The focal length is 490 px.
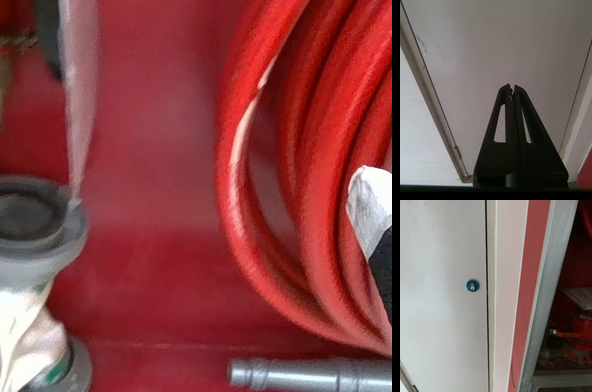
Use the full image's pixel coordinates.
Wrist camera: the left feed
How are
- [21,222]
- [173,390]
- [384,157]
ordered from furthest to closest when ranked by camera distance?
[173,390] > [21,222] > [384,157]

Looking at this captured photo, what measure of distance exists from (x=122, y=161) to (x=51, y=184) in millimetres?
63

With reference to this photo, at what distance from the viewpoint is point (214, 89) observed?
0.372 metres

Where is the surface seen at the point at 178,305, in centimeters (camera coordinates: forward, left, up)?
(53.9, 2.1, -12.1)

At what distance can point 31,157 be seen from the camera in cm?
39.1

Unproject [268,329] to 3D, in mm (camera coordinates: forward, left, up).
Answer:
(572, -80, -153)

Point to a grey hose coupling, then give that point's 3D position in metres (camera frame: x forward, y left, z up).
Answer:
[26,220], at (0.359, 0.130, -0.018)

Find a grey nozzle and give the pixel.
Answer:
[323,380]

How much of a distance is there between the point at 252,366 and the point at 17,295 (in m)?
0.262

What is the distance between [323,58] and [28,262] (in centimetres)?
22.7

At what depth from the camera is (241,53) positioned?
0.260 metres

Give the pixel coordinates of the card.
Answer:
(76, 79)

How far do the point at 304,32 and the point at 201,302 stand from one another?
0.335 m

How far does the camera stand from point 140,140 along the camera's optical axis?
39.8 centimetres

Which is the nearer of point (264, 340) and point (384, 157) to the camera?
point (384, 157)

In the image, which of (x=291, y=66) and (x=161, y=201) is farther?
(x=161, y=201)

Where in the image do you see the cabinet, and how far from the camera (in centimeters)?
(159, 119), 38.5 centimeters

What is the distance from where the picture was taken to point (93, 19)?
11.46 inches

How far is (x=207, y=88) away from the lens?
1.218 ft

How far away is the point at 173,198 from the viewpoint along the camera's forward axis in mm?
440

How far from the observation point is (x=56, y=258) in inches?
13.44
